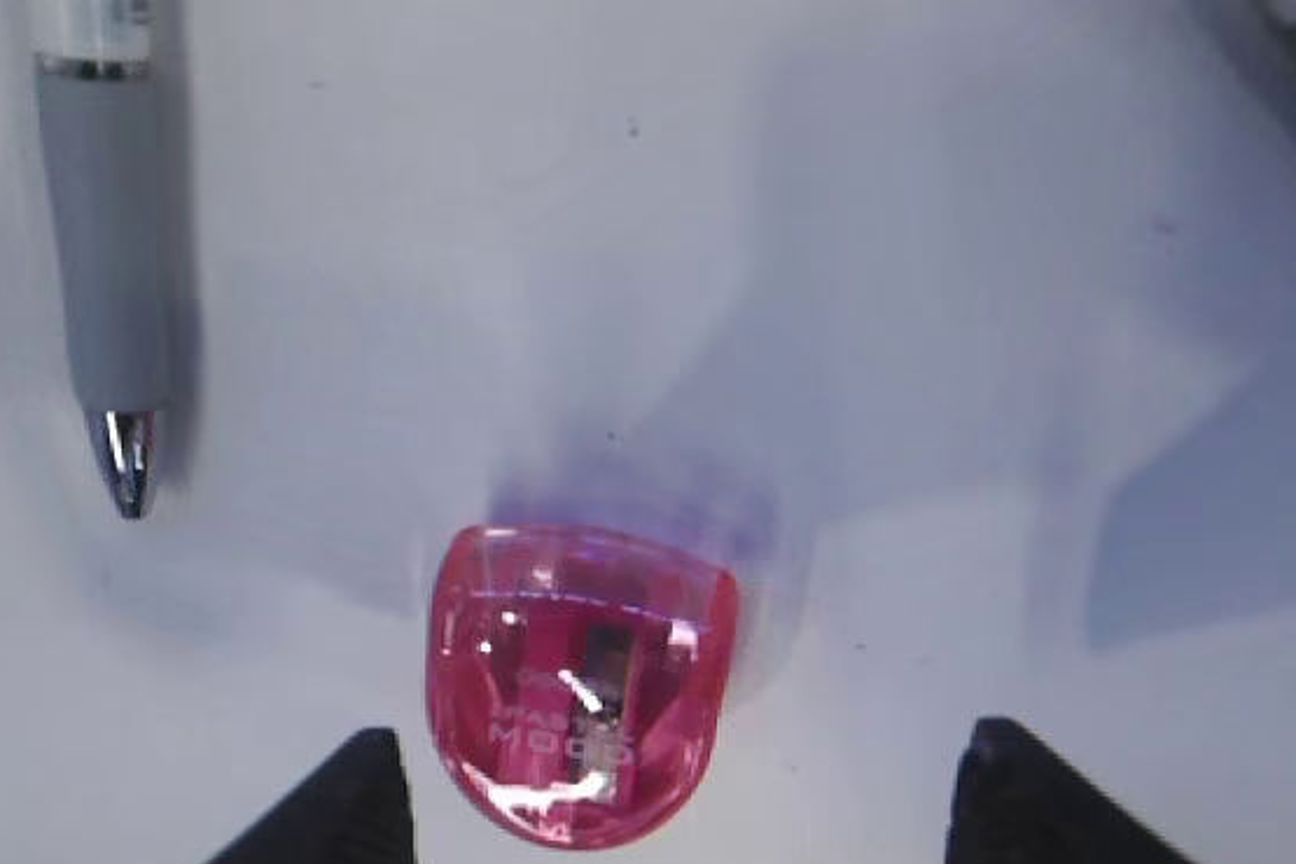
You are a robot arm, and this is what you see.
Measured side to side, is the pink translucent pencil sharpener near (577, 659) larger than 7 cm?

nope

